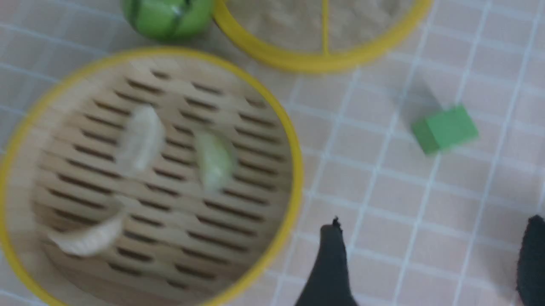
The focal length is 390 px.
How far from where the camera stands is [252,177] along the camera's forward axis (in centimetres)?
30.7

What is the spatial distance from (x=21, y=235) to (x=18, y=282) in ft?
0.226

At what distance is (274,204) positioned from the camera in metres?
0.300

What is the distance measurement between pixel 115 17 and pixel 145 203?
0.187 m

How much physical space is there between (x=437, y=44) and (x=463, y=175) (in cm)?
12.0

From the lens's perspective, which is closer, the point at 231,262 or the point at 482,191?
the point at 231,262

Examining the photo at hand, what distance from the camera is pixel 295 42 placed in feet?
1.081

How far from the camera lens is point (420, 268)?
32.0cm

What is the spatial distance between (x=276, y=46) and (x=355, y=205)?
152 mm

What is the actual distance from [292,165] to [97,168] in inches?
6.17

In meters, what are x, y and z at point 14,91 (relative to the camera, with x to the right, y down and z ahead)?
(-0.246, -0.064, 0.357)

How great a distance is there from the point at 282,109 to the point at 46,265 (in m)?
0.211

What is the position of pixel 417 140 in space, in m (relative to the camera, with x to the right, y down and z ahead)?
(0.119, -0.017, 0.337)

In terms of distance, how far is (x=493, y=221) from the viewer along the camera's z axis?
324mm

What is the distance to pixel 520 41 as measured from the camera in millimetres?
348

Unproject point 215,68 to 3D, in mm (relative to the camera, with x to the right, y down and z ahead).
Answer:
(-53, -74, 311)

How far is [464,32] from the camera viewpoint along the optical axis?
0.351 meters

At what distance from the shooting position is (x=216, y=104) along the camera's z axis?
0.323 meters

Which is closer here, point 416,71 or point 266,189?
point 266,189

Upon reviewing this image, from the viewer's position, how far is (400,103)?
13.53 inches
